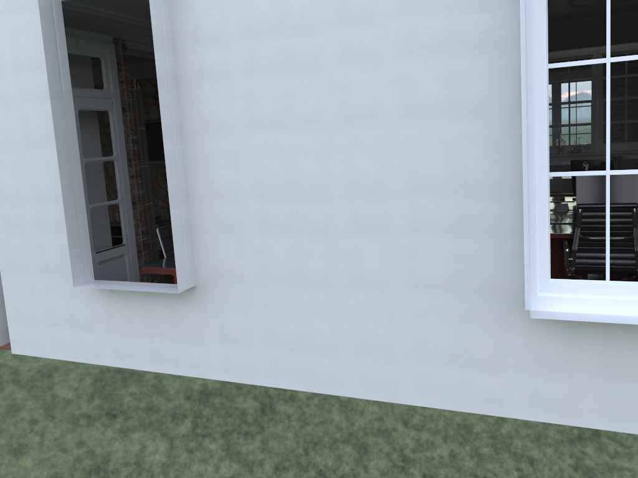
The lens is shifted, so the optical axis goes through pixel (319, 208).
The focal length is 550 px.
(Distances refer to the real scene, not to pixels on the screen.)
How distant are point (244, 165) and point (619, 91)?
6.50 m

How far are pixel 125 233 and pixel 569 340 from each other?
4223 mm

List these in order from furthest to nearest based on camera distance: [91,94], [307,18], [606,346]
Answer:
[91,94]
[307,18]
[606,346]

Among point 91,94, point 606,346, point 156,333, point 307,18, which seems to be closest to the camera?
point 606,346

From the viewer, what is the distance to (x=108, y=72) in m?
5.39

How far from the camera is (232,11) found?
11.5 ft

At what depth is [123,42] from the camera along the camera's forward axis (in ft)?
18.3

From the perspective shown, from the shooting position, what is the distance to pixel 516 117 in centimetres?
296

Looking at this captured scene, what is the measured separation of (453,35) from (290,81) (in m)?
1.01

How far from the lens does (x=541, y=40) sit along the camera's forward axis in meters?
2.75

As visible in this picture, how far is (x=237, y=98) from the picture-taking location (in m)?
3.59

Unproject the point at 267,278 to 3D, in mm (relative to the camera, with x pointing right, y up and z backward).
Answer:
(-344, -471, -3694)

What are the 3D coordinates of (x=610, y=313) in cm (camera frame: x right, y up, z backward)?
(148, -53, -280)

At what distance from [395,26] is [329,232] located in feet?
4.23

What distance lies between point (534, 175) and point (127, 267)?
4196mm

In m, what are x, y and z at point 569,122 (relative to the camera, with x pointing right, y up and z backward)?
(3.68, 1.26, -8.12)

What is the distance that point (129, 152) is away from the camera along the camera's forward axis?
5626 mm

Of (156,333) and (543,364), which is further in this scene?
(156,333)

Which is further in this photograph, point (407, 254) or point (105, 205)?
point (105, 205)

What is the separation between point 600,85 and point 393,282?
6189 mm

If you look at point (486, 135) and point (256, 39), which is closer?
point (486, 135)

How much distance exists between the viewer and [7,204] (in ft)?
14.9

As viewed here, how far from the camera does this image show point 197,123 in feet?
12.2
